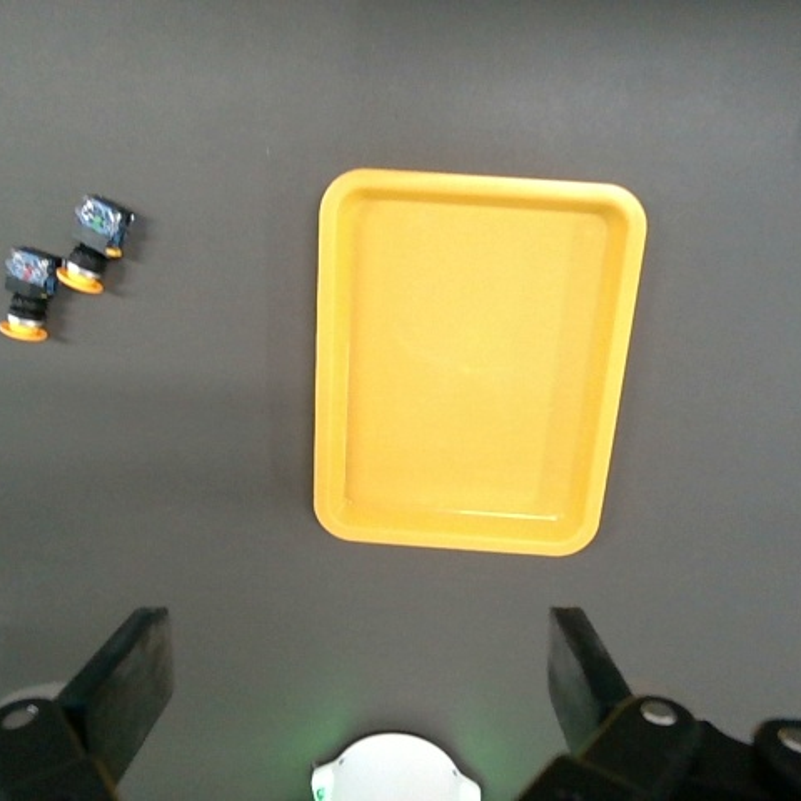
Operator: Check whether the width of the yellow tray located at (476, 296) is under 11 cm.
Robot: no
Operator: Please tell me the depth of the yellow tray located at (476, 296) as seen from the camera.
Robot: around 22.2 in
